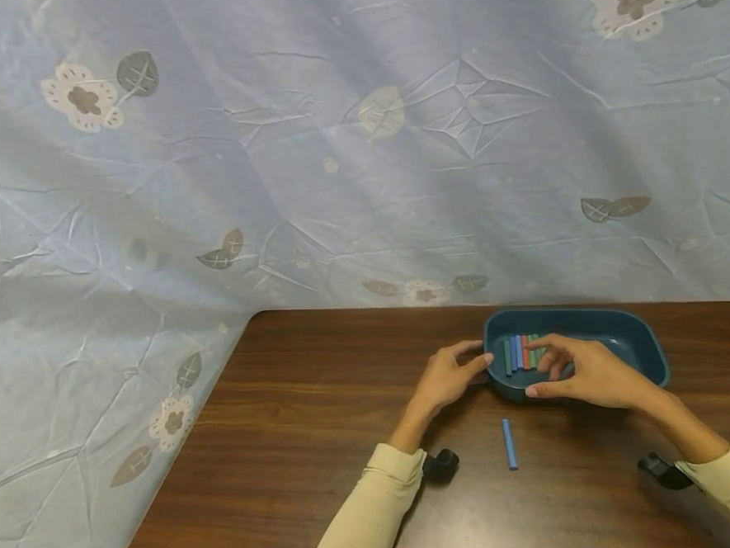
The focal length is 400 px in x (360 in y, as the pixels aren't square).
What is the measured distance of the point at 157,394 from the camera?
0.632 m

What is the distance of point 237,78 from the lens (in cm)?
49.4

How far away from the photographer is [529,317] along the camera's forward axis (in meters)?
0.677

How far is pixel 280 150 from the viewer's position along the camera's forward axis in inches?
22.04

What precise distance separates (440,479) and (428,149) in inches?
19.18

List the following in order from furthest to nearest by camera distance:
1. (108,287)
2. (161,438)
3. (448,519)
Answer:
1. (161,438)
2. (108,287)
3. (448,519)

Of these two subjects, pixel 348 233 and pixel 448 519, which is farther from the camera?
pixel 348 233

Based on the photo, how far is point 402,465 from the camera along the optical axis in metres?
0.462

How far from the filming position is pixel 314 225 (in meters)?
0.660

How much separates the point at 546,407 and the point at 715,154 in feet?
1.424

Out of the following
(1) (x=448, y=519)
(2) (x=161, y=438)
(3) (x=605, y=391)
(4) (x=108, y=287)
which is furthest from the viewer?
(2) (x=161, y=438)

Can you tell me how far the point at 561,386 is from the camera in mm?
456

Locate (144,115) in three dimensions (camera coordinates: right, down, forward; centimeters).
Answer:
(-28.0, -22.5, 53.6)

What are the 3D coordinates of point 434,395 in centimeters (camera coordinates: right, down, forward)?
(9.2, 17.6, 51.1)

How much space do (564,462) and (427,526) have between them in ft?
0.659

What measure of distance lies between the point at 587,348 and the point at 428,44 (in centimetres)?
42.7

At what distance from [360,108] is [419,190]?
148mm

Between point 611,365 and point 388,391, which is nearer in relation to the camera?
point 611,365

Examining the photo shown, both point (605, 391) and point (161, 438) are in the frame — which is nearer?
point (605, 391)

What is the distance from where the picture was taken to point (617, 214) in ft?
1.843

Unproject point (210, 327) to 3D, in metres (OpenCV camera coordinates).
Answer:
(-0.280, 0.109, 0.754)

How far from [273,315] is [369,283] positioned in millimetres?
248

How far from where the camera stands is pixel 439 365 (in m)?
0.549
